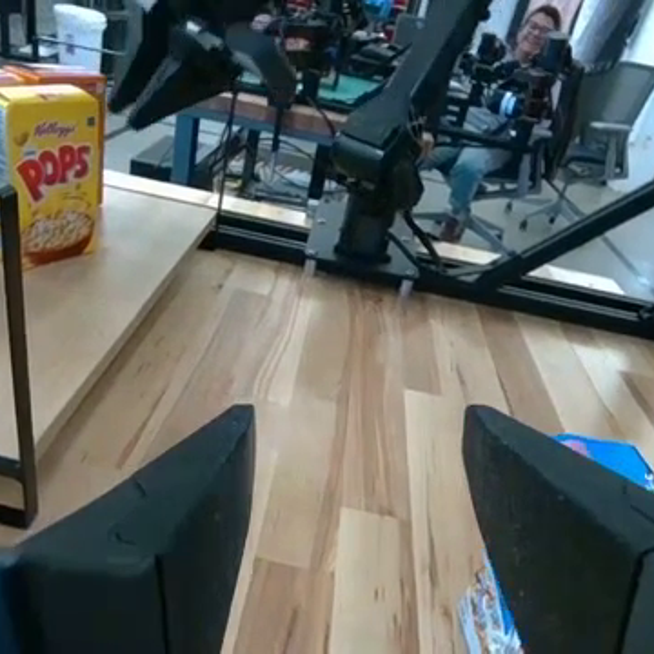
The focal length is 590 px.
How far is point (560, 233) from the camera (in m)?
0.623
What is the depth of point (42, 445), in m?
0.296
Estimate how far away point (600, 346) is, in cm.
62.2
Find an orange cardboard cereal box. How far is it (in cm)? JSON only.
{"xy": [39, 120], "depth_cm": 39.8}
